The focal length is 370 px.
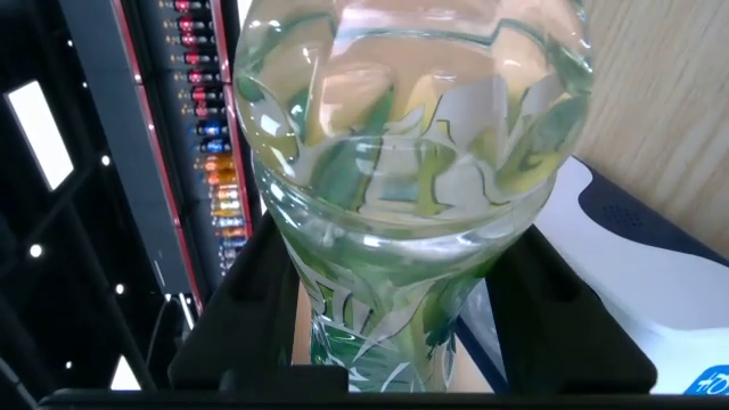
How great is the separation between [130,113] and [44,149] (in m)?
1.497

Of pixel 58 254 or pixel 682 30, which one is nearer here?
pixel 682 30

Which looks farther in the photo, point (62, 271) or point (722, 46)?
point (62, 271)

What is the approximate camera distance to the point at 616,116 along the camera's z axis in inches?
6.89

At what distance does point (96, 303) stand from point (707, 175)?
3787 millimetres

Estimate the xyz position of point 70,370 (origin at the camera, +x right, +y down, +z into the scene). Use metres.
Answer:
(-2.204, 1.300, 2.813)

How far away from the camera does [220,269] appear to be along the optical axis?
2161 mm

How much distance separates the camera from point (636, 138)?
0.546 ft

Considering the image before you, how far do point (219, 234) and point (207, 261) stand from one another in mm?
213

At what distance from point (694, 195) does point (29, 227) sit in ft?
10.903

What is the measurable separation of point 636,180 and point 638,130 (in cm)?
2.2

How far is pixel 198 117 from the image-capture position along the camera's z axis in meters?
1.659

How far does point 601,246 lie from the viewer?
0.128m

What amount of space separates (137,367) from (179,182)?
2.643 metres

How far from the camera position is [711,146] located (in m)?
0.137

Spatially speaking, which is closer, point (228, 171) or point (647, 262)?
point (647, 262)

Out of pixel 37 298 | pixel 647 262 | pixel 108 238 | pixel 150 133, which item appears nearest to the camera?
pixel 647 262

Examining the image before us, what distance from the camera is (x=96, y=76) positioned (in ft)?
5.091

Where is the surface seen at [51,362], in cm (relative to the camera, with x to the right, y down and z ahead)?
(-224.0, 118.5, 269.3)

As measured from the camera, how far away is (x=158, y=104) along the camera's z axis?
1.604 m

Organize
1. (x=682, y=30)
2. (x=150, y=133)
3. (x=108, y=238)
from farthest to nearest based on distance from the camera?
(x=108, y=238)
(x=150, y=133)
(x=682, y=30)

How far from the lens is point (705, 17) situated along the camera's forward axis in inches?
5.39

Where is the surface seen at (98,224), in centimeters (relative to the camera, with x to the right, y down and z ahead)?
(-212.0, 19.8, 300.7)
